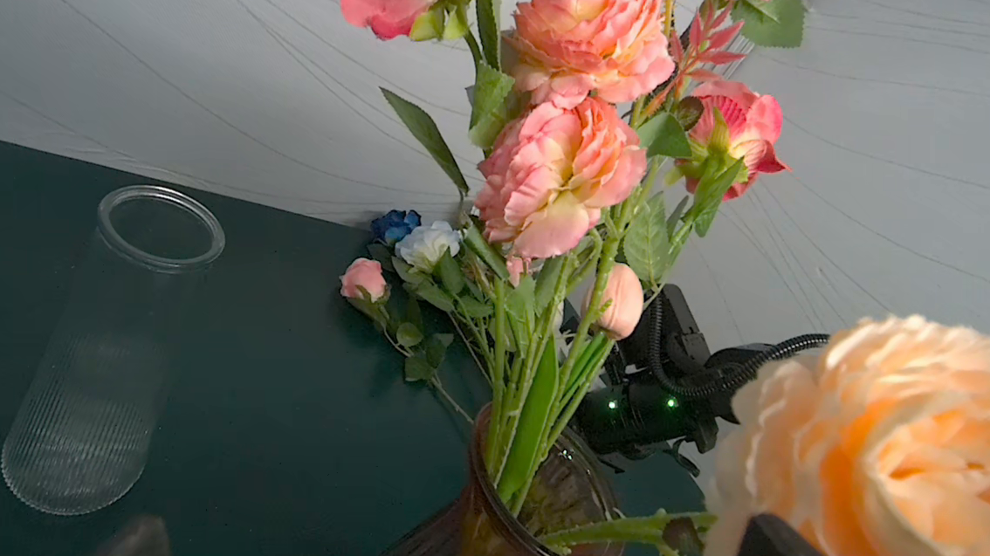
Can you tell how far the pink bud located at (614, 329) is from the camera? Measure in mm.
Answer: Estimated at 333 mm.
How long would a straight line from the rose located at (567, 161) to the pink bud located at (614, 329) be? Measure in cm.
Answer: About 13.4 cm apart.
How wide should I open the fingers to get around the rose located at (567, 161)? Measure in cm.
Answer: roughly 7.1 cm
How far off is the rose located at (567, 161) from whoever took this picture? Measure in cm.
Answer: Somewhere near 23.5 cm.
